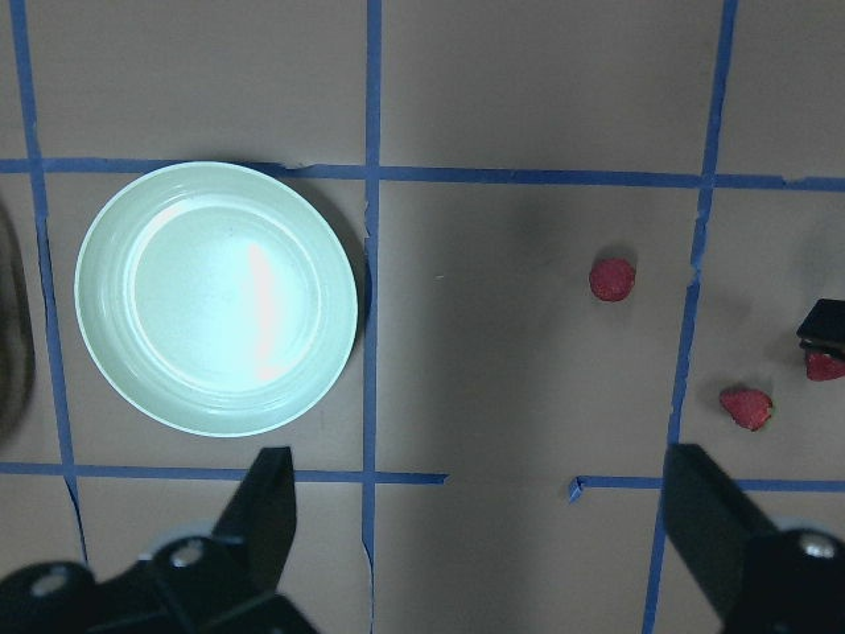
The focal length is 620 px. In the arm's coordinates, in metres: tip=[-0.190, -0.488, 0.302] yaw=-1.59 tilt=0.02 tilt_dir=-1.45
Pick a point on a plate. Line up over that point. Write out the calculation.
Plate: at (218, 296)
Spot straight below the gripper: (448, 284)
Error right in the image ≈ -0.166 m
Error up in the image ≈ -0.003 m
Image right, in the arm's axes = (cos(yaw), sin(yaw)) = (cos(-1.59), sin(-1.59)) = (-0.019, -1.000)
Image up, in the arm's axes = (-sin(yaw), cos(yaw)) = (1.000, -0.019)
Move = error right * image right + error up * image up = -0.166 * (-0.019, -1.000) + (-0.003) * (1.000, -0.019) = (0.000, 0.166) m
Target = tip + move = (-0.190, -0.488) + (0.000, 0.166) = (-0.190, -0.322) m
Length of the move = sqrt(0.000^2 + 0.166^2) = 0.166 m
Already lined up (within 0.02 m)? 0.166 >= 0.02, so no
